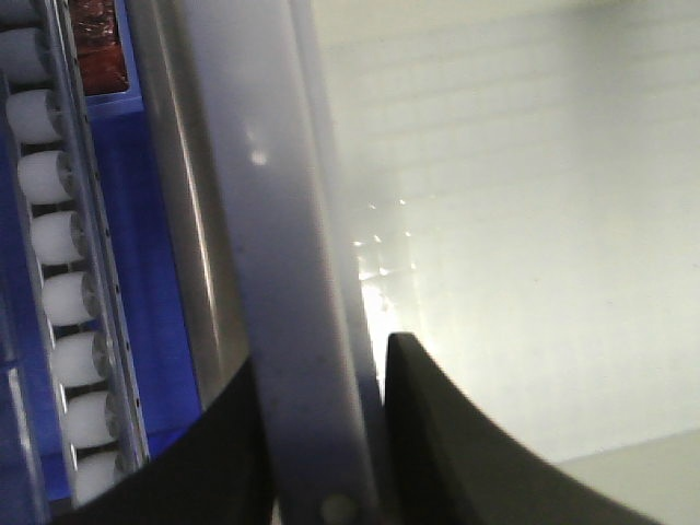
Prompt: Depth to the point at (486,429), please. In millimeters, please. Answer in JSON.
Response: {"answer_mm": 81}

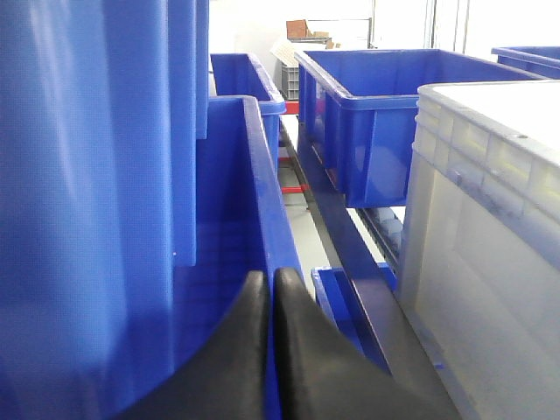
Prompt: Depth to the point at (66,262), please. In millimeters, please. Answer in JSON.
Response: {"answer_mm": 121}

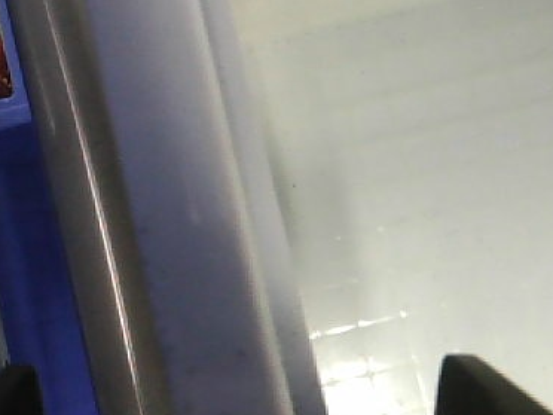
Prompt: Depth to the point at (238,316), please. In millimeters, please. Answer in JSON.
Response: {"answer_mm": 93}

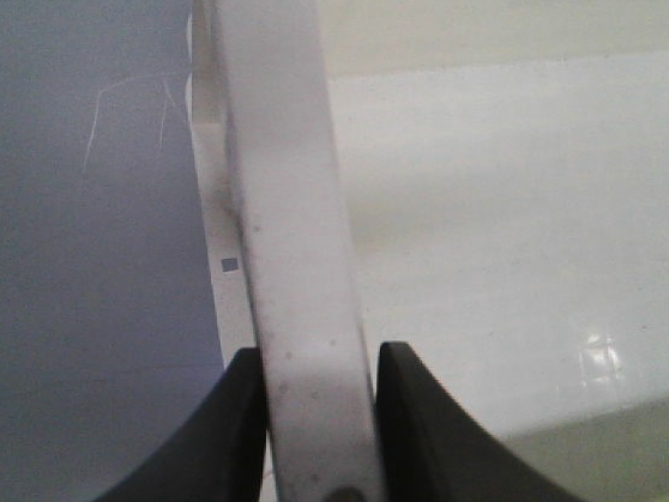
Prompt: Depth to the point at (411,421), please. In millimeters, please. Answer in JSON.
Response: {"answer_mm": 90}

